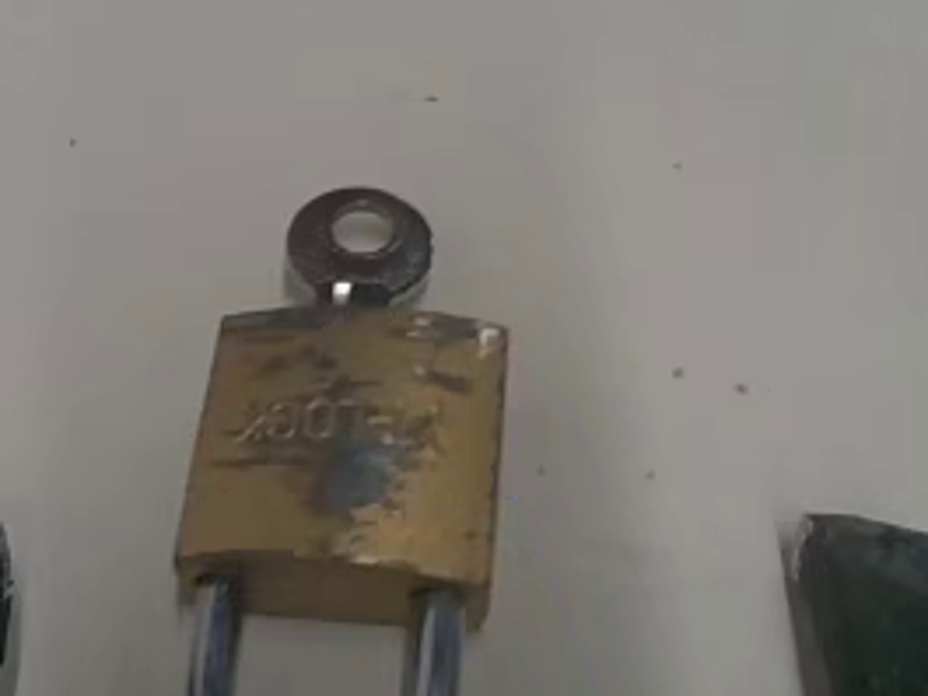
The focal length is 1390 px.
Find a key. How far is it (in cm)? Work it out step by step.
Pixel: (358, 246)
Opposite edges: (288, 246), (432, 246)
Apparent size = 432 - 288 = 144 px
Real size: about 1.2 cm
Distance from the camera = focal length * real size / apparent size = 1390 * 1.2 / 144 = 11.6 cm
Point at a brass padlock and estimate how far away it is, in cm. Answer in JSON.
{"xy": [337, 473], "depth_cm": 10.0}
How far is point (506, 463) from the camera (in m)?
0.112
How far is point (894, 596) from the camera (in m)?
0.091
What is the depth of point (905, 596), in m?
0.089
